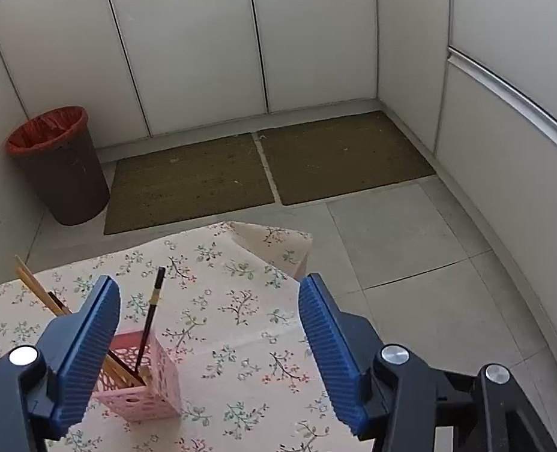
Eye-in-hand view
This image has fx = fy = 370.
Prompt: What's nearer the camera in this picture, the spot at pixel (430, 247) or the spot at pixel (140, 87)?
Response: The spot at pixel (430, 247).

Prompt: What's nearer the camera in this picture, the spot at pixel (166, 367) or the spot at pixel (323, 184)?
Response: The spot at pixel (166, 367).

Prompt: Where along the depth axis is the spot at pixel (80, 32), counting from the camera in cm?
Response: About 85.8 cm.

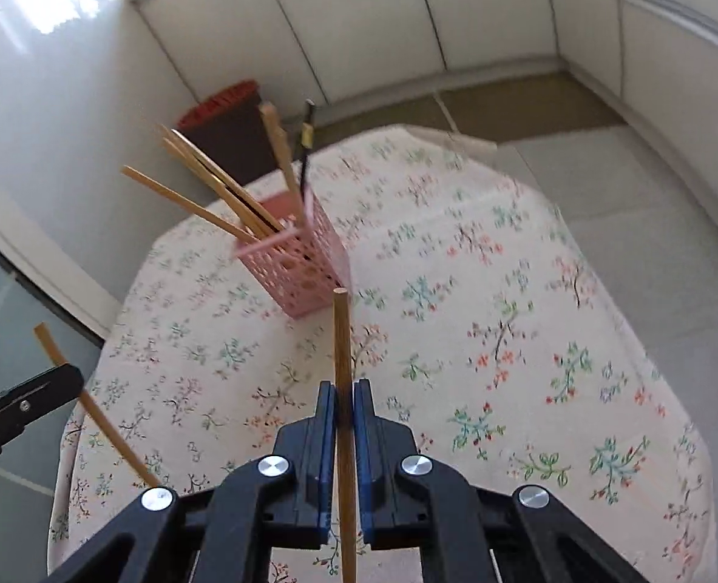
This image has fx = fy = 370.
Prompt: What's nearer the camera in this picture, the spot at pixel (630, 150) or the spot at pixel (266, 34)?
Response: The spot at pixel (630, 150).

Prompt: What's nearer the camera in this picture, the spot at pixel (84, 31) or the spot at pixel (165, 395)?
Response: The spot at pixel (165, 395).

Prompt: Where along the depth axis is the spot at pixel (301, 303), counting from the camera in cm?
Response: About 36.1 cm.

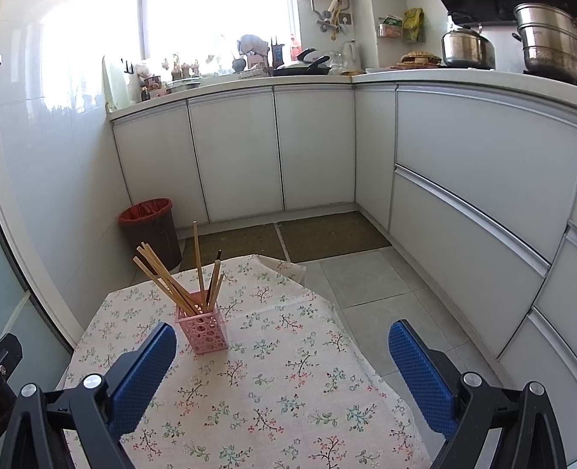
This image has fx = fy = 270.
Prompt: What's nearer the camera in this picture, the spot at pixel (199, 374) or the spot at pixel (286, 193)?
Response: The spot at pixel (199, 374).

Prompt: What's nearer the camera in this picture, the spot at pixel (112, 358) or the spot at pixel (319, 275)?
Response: The spot at pixel (112, 358).

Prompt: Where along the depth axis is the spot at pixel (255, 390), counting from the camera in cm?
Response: About 38.7 cm.

